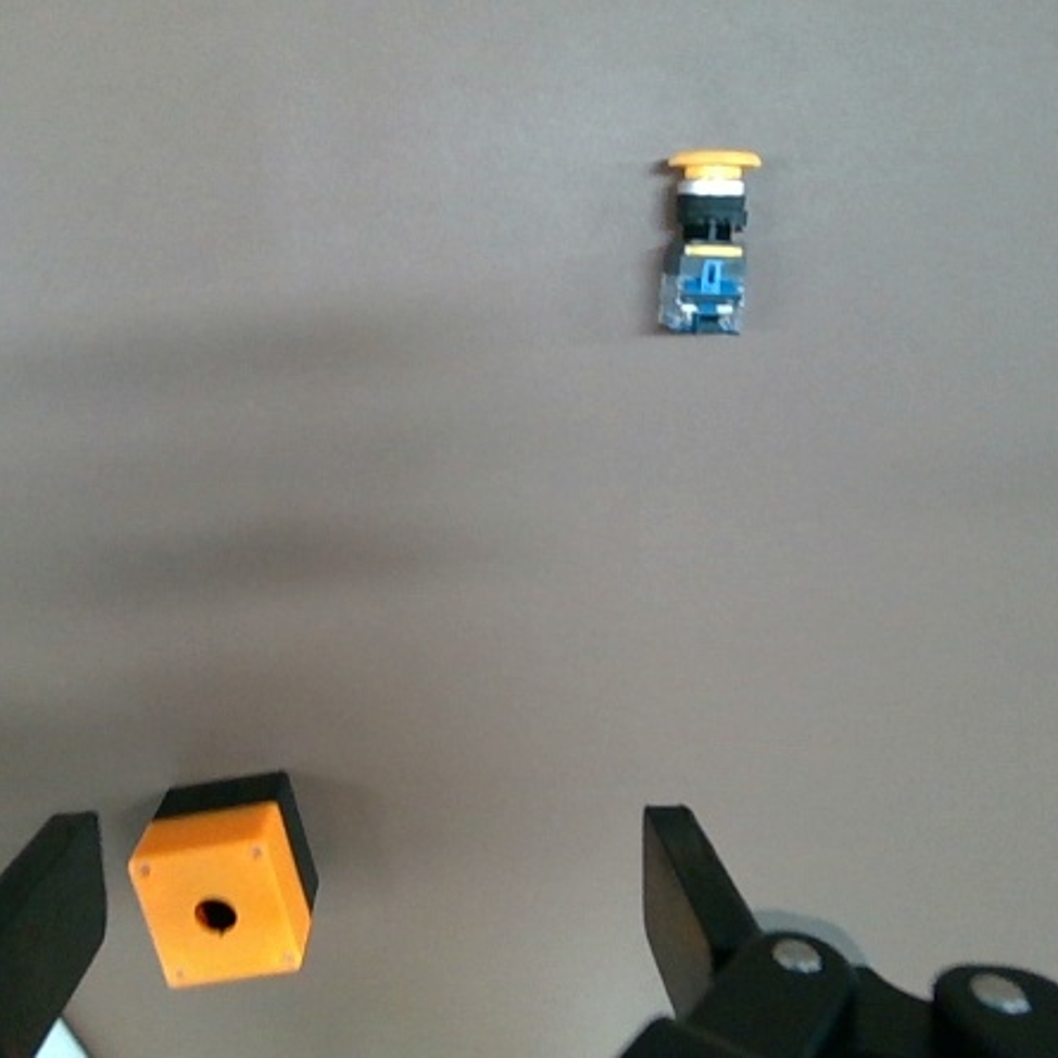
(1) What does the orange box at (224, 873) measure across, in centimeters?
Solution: Approximately 9.1 cm
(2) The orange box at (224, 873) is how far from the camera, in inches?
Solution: Approximately 17.9 in
